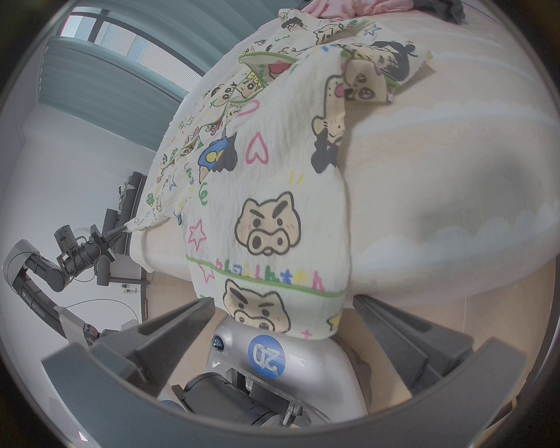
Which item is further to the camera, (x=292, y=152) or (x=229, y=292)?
(x=229, y=292)

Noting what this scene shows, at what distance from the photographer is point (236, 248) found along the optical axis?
0.361 ft

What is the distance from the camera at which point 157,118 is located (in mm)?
1321

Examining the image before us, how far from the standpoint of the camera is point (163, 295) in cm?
123.6

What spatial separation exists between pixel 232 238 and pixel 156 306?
2.102 metres

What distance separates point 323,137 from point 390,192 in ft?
0.166

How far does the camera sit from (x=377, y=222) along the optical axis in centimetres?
7.0

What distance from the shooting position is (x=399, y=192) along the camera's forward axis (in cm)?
6.3

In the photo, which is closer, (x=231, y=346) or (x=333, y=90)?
(x=333, y=90)

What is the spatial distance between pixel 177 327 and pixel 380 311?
0.322 ft

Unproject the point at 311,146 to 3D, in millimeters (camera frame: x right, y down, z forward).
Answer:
(20, -49, 88)

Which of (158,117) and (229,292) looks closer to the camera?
(229,292)

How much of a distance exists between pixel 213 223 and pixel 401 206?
13.5 cm

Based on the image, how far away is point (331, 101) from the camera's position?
78 millimetres

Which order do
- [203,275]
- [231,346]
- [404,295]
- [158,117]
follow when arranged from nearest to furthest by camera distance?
[404,295] → [203,275] → [231,346] → [158,117]

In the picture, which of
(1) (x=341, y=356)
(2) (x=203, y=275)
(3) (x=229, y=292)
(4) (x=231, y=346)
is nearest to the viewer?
(3) (x=229, y=292)

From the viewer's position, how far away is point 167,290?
1187 mm

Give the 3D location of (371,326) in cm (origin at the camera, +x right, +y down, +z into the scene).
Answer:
(5.1, 5.7, 6.6)

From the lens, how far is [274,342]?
0.849 feet

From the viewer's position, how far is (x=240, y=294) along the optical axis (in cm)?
10.9

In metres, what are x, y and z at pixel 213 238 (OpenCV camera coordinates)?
(-0.057, 0.012, 0.125)

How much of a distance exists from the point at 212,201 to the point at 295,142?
9.0cm
